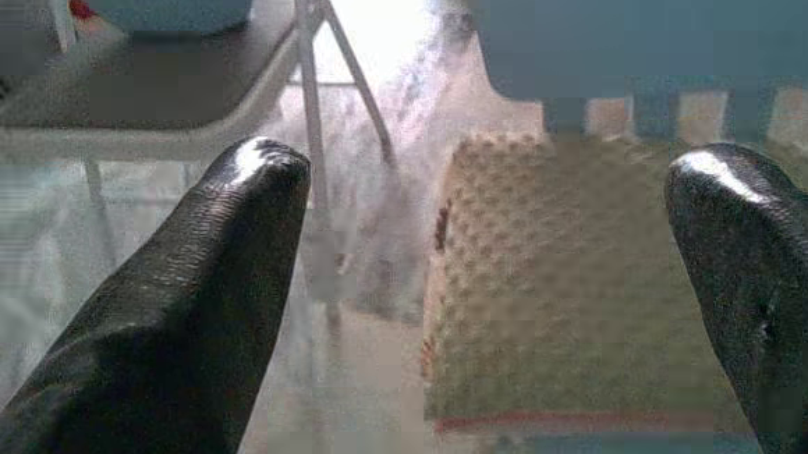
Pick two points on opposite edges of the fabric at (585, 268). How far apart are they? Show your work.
Actual size ≈ 25.8 cm
Edge pixels: (584, 426), (587, 140)
Size in pixels = √((587 - 584)² + (426 - 140)²) = 286 px
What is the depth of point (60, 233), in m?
1.114
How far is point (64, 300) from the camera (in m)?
1.007
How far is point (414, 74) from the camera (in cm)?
134.1
